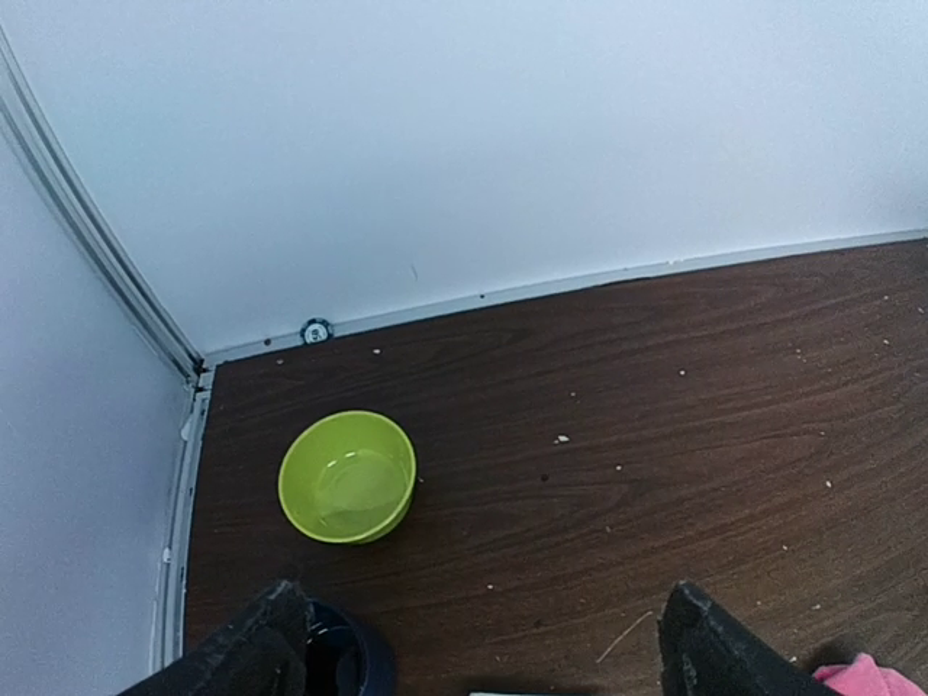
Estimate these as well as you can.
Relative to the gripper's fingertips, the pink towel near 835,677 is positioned ten inches to the right, eight inches down and two inches forward.
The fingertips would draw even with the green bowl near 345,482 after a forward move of ten inches.
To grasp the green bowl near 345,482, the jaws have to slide left.
